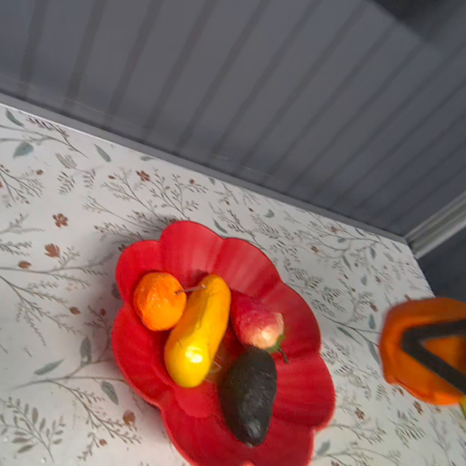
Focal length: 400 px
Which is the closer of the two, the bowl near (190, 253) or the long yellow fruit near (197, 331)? the long yellow fruit
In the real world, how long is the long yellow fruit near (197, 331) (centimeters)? around 11.3 cm
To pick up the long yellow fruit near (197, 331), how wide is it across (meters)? around 0.044 m
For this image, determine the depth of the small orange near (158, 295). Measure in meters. around 0.367 m
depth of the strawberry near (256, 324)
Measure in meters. around 0.410 m
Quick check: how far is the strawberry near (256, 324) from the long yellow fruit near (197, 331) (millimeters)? around 76 mm
